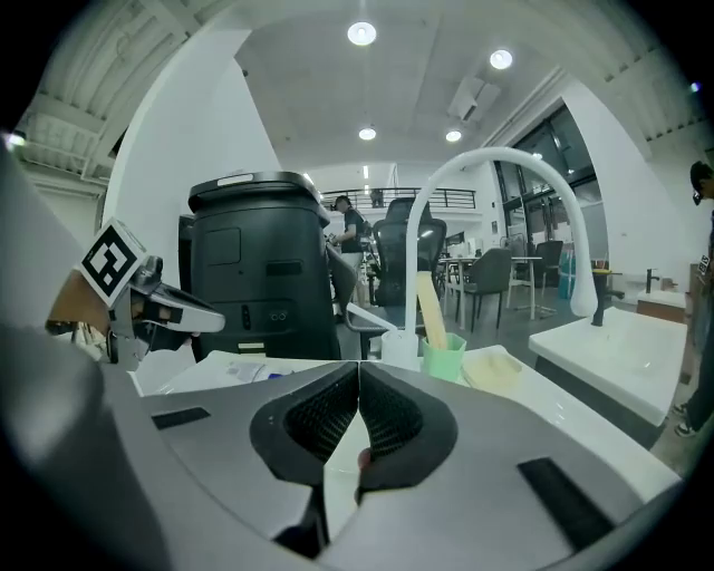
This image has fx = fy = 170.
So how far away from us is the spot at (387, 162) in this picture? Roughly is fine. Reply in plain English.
The picture puts the spot at (387, 162) at a depth of 533 centimetres.
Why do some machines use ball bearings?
They reduce friction between moving parts, so the parts turn more smoothly.
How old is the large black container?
The photo can't show how old it is.
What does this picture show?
A fisheye view past a gripper's black jaws shows a white table with cups, a curved white tube-like object, a large black bin-like container, a sink, and people and chairs in a bright indoor space.
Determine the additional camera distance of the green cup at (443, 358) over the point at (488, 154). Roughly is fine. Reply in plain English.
The offset in depth of the green cup at (443, 358) relative to the point at (488, 154) is 9 centimetres.
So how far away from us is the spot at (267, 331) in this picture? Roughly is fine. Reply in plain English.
From the viewpoint of this photo, the spot at (267, 331) is 53 centimetres away.
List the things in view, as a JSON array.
["gripper jaws", "black-and-white square marker", "large black container", "white cup", "green cup", "curved white tube-like object", "white sink", "chairs", "tables", "people", "ceiling lights", "railing", "windows"]
